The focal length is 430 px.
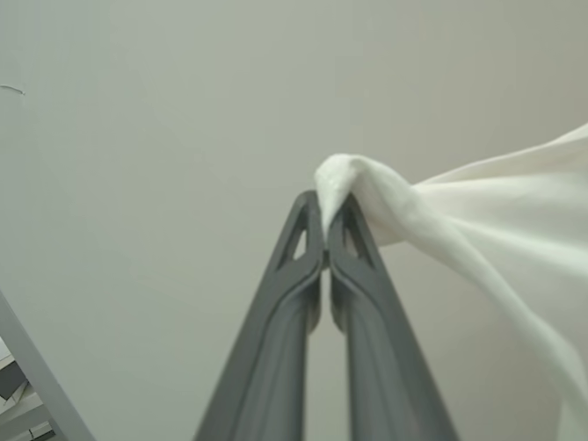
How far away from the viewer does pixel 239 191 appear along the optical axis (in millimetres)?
419

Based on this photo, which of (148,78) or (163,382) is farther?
(163,382)

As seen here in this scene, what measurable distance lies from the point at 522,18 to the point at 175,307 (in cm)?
44.2

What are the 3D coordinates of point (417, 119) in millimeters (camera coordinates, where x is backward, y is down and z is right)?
(-404, -97, 119)

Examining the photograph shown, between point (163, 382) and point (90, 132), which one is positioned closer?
point (90, 132)

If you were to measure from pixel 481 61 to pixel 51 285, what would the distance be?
0.473 metres

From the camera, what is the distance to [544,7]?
14.88 inches

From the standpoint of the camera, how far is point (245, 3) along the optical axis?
37.5 centimetres

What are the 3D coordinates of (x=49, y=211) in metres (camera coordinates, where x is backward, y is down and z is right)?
(-0.417, -0.009, -0.235)

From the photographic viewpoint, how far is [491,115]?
1.320 feet

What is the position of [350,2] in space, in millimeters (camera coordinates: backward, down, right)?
(-377, -202, 52)

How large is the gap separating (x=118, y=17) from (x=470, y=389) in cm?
49.8

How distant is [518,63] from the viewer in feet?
1.282

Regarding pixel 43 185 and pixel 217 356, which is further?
pixel 217 356

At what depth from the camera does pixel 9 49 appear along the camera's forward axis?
0.377 metres

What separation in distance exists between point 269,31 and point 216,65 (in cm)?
5.8

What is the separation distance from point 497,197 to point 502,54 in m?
0.301

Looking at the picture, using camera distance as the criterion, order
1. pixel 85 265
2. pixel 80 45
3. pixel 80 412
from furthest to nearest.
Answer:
pixel 80 412, pixel 85 265, pixel 80 45

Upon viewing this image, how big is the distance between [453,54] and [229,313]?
1.105 ft

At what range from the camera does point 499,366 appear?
0.445 metres

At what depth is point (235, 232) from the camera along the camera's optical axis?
1.409 feet

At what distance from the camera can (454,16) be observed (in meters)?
0.381

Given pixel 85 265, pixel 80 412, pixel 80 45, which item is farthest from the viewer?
pixel 80 412
